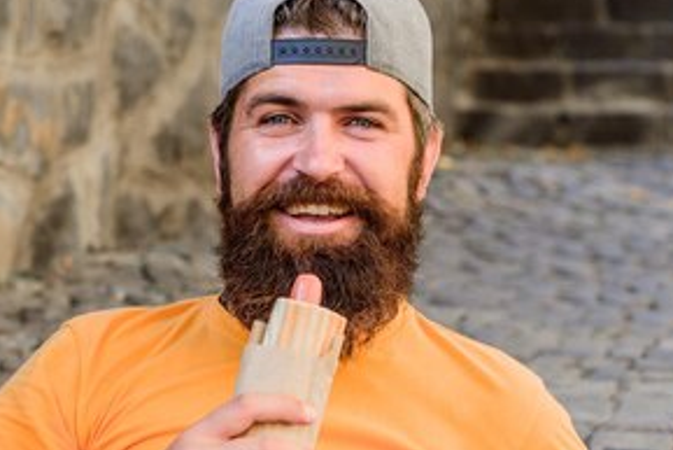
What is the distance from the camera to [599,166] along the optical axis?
9170mm

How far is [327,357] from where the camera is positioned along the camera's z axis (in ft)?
6.57

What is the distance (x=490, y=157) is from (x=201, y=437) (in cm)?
776

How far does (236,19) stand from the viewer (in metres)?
2.45

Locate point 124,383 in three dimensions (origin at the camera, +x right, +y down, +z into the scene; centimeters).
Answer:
(-25, 18, 238)

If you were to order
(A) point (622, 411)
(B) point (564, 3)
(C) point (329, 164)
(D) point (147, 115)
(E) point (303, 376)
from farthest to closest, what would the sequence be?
(B) point (564, 3) > (D) point (147, 115) > (A) point (622, 411) > (C) point (329, 164) > (E) point (303, 376)

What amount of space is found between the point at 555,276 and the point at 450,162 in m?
2.99

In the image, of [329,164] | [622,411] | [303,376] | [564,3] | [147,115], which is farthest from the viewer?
[564,3]

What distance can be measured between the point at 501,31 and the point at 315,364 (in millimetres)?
9217

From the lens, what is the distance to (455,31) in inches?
417

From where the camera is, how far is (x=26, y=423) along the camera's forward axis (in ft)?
7.68

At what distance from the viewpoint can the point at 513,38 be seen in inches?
435

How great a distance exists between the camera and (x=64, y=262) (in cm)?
584

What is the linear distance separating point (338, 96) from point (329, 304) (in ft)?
0.80

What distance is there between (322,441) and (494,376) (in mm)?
237

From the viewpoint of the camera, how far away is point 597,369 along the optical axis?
4797 mm

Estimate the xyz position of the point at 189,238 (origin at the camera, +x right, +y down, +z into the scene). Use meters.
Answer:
(-0.48, 0.05, 6.70)

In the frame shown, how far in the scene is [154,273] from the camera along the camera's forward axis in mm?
5828

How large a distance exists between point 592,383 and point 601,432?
0.55 meters

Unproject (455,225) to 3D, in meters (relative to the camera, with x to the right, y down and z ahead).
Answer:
(0.42, 0.00, 7.26)

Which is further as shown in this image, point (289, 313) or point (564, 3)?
point (564, 3)

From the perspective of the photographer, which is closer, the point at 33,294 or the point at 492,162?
the point at 33,294

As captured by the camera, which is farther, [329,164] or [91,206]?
[91,206]
